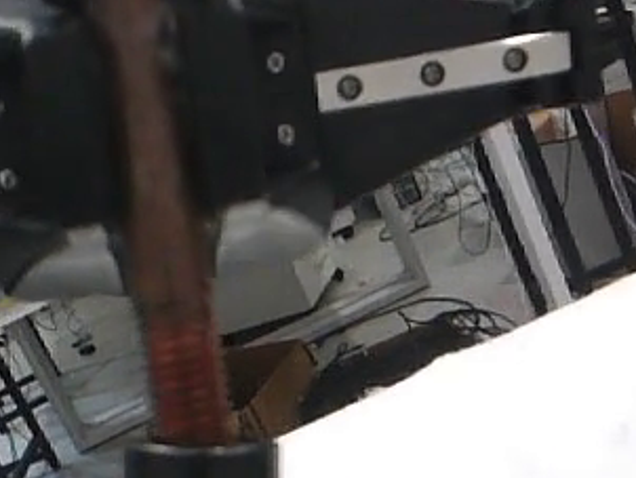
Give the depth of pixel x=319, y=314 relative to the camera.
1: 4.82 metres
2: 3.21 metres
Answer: 2
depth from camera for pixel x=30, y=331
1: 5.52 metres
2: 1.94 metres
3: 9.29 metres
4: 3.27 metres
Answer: 4
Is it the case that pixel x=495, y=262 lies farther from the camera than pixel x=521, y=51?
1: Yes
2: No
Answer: 1
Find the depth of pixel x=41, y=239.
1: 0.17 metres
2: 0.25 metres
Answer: 1
